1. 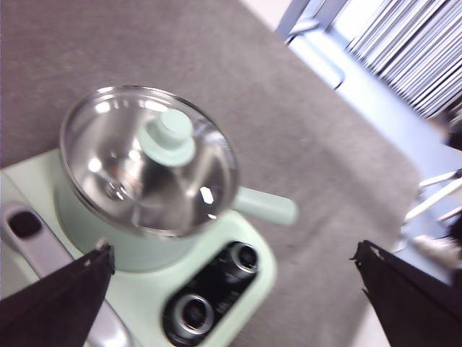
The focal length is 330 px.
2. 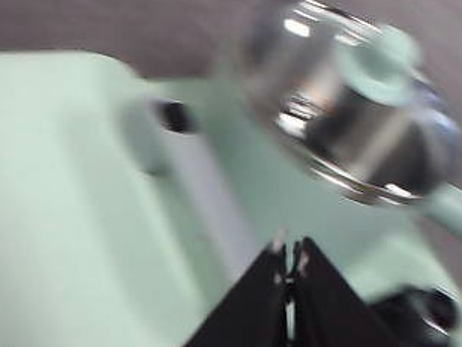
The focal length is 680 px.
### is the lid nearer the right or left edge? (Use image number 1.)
left

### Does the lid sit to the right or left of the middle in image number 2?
right

